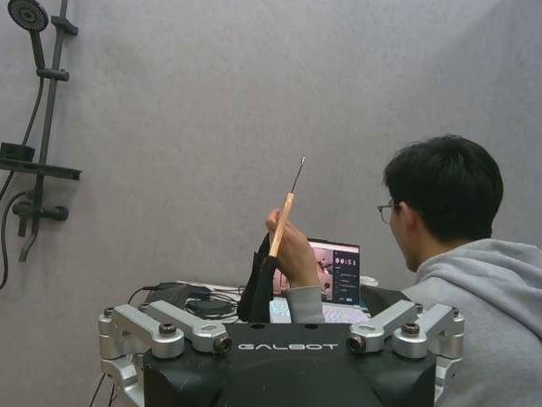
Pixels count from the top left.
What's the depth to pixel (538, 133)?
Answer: 4.5 feet
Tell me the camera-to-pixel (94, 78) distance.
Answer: 4.6 feet
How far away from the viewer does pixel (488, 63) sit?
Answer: 5.3 feet
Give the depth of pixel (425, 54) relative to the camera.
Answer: 5.2 feet
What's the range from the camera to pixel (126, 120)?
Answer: 4.7 feet
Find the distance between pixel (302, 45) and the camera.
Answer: 5.0 feet
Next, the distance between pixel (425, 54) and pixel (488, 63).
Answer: 1.0 feet
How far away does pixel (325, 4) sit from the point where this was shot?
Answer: 5.0 feet
